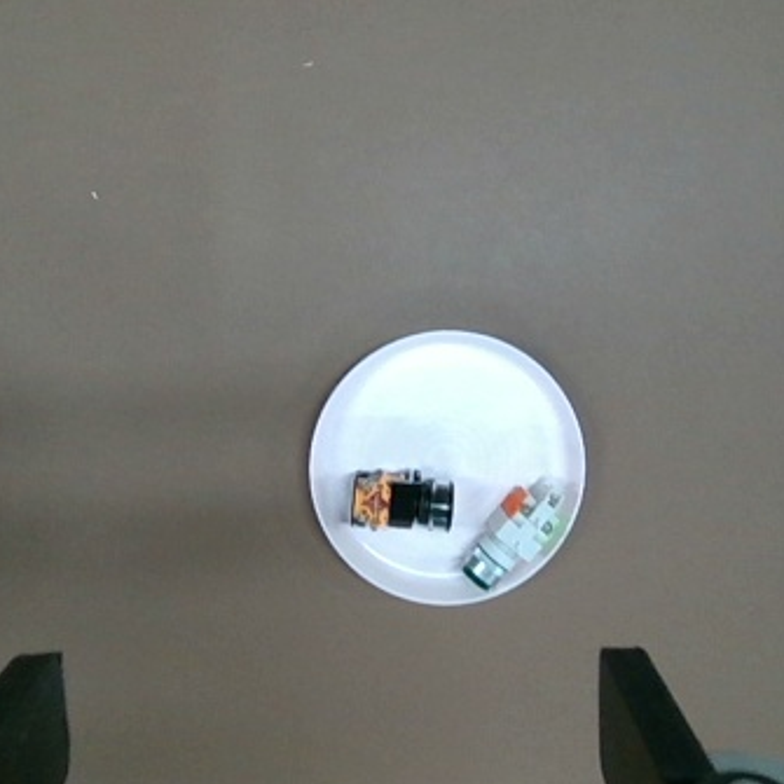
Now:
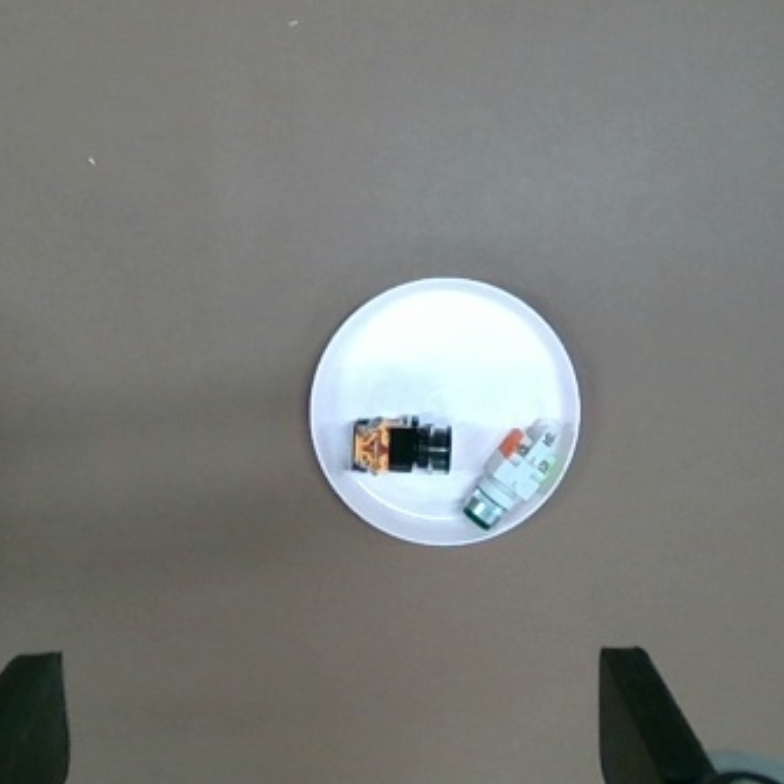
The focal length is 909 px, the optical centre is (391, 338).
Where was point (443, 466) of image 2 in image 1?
[444, 523]
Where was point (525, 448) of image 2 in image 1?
[529, 508]
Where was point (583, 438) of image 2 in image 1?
[587, 499]
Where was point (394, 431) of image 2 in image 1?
[395, 486]
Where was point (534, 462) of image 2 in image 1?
[538, 523]
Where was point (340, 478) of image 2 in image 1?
[338, 532]
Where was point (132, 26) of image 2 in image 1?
[143, 60]
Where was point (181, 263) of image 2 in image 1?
[182, 303]
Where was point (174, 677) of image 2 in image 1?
[156, 732]
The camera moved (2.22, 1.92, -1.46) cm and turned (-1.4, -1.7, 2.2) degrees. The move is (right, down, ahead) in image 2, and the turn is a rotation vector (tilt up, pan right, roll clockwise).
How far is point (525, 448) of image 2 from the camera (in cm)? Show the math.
Same point in image 1: (529, 508)
Lens distortion: small
Without the rotation = (529, 508) rotated by (1.4, 1.7, -2.2) degrees = (562, 480)
Shift in x = 562 - 525 = 37 px
Pixels from centre = 562 - 391 = 171 px
Depth = (focal length · move right - pixels from centre · move ahead) / shift = (909 · 2.22 - 171 · (-1.46)) / 37 = (2017.98 - (-249.66)) / 37 = 2267.64 / 37 = 61.3 cm
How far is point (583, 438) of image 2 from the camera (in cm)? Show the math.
Same point in image 1: (587, 499)
Lens distortion: small
Without the rotation = (587, 499) rotated by (1.4, 1.7, -2.2) degrees = (620, 469)
Shift in x = 620 - 583 = 37 px
Pixels from centre = 620 - 391 = 229 px
Depth = (focal length · move right - pixels from centre · move ahead) / shift = (909 · 2.22 - 229 · (-1.46)) / 37 = (2017.98 - (-334.34)) / 37 = 2352.32 / 37 = 63.6 cm
